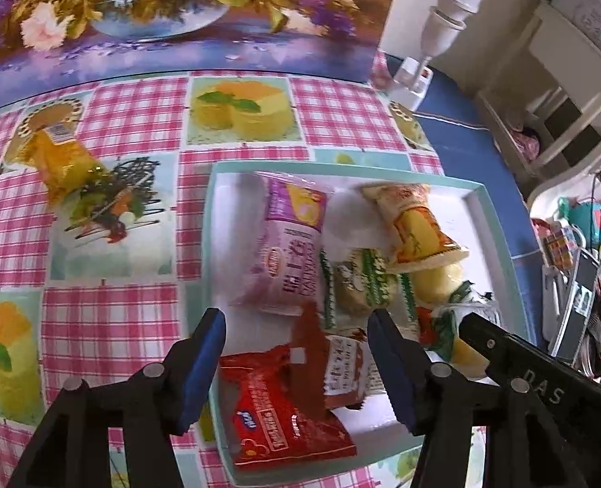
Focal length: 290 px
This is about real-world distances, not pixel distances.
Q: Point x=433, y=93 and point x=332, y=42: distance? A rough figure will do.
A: 21 cm
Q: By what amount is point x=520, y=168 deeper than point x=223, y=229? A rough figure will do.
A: 19 cm
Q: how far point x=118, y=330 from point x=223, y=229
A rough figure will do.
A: 11 cm
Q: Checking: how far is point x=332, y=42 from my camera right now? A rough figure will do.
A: 30 cm
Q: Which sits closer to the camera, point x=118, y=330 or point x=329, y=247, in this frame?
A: point x=118, y=330
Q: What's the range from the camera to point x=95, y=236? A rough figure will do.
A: 19 cm
